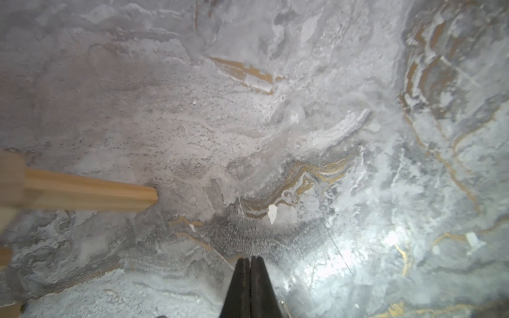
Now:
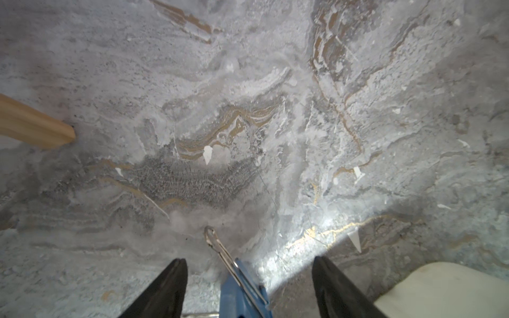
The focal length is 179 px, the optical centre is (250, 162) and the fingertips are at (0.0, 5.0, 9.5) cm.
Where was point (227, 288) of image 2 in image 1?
out of view
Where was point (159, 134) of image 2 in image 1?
[225, 193]
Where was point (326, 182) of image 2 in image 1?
[421, 250]
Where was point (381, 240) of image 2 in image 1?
out of view
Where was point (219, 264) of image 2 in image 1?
out of view
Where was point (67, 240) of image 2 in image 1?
[157, 283]
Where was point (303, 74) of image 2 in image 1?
[389, 115]
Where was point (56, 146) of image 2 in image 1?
[144, 209]
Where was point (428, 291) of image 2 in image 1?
out of view
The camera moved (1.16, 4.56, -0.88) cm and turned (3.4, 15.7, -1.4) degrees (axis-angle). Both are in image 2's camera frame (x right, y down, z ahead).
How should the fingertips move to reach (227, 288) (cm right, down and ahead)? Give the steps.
Match in image 1: out of view, so can't triangulate
Depth by eye: about 12.2 cm
Right of the camera: about -1.6 cm
Down from the camera: about 8.1 cm
From the fingertips = (right, down, depth) - fingertips = (-1.6, 8.1, 12.2) - (0.0, 5.0, 9.5) = (-1.6, 3.1, 2.7) cm
Between the fingers? no
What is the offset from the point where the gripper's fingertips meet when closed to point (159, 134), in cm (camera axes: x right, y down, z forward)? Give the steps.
Match in image 1: (225, 193)
Lens distortion: small
With the camera's turn undone = (225, 193) rotated by (-3.4, -15.7, 1.4) degrees = (170, 206)
Parallax in y = 206 - 134 = 72 px
Pixels from centre = 206 - 162 = 44 px
Depth = (focal length * move down - pixels from centre * move ahead) / parallax = (179 * 4.56 - 44 * (-0.88)) / 72 = (816.24 - (-38.72)) / 72 = 854.96 / 72 = 11.9 cm
Right of the camera = (x - centre x) * depth / focal length = (159 - 250) * 11.9 / 179 = -6.0 cm
Down from the camera = (y - centre y) * depth / focal length = (134 - 162) * 11.9 / 179 = -1.9 cm
From the fingertips = (right, down, depth) - fingertips = (-6.0, -1.9, 11.9) - (0.0, 5.0, 9.5) = (-6.0, -6.9, 2.4) cm
Between the fingers? no
